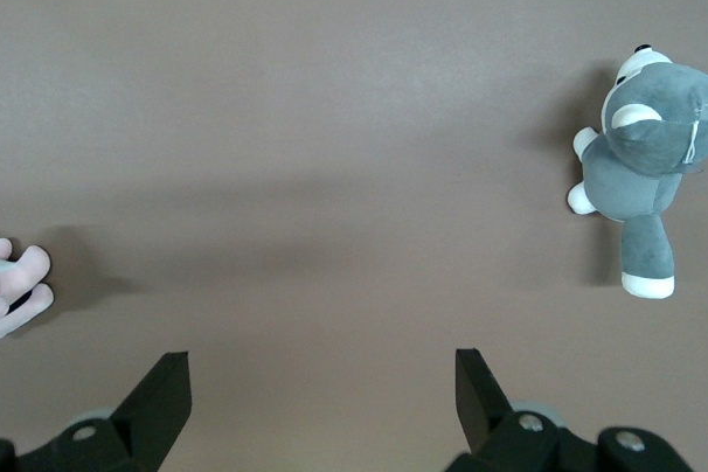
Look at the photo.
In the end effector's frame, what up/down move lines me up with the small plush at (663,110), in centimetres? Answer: 10.8 up
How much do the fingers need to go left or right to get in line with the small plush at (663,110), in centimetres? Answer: 31.1 to the right
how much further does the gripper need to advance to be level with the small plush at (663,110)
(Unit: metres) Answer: 0.278
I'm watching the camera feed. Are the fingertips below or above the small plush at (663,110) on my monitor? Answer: below
